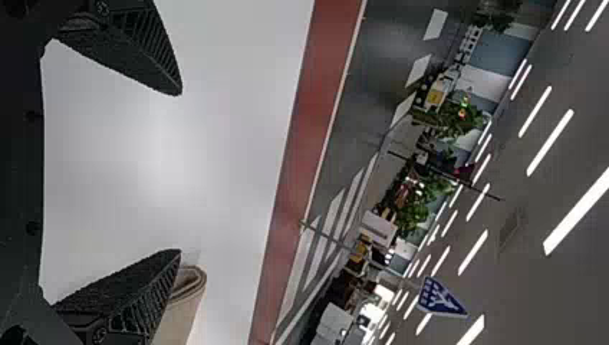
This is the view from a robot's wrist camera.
longest extent of the white-marked blue sign (centimeters): 48
